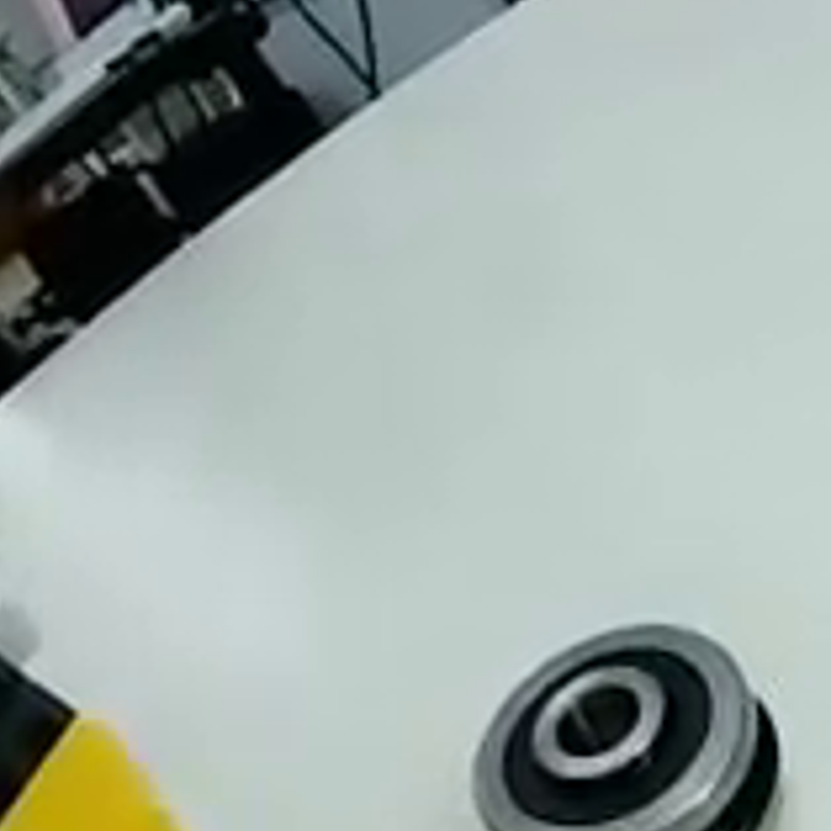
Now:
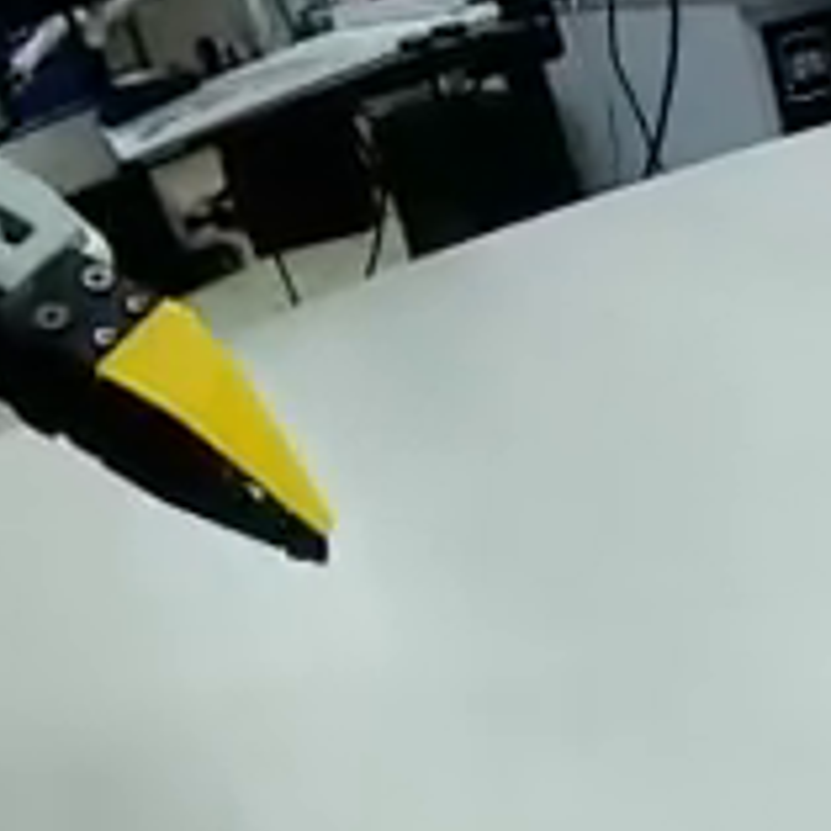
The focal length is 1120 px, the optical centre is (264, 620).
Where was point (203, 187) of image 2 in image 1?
[20, 292]
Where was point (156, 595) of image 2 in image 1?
[1, 597]
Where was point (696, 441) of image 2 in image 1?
[429, 290]
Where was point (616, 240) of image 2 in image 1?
[350, 166]
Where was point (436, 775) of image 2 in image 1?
[248, 626]
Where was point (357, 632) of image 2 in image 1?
[167, 551]
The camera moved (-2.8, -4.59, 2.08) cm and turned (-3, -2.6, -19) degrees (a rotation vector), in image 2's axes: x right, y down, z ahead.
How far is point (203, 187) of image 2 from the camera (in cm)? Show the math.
Same point in image 1: (20, 292)
Lens distortion: too large to triangulate
Estimated depth ≈ 352.5 cm
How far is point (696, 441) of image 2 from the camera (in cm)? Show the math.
Same point in image 1: (429, 290)
Lens distortion: too large to triangulate
Estimated depth ≈ 32.7 cm
